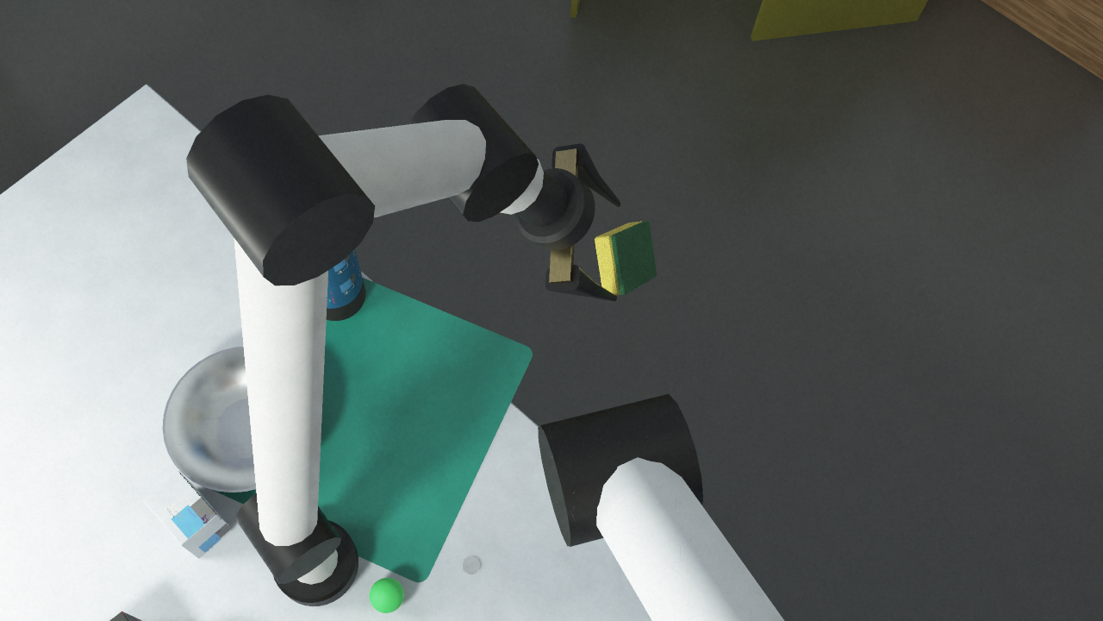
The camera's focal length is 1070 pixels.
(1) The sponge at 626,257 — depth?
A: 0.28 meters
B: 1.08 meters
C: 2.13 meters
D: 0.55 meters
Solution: B
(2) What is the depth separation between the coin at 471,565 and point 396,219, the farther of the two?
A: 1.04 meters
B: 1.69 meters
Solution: A
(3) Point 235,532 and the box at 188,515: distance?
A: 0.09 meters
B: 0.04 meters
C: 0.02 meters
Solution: A
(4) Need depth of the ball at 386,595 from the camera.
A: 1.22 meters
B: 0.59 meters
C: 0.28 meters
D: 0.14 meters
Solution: A
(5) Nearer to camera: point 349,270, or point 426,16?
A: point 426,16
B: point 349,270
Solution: B
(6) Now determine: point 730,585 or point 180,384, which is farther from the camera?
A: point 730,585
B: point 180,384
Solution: B
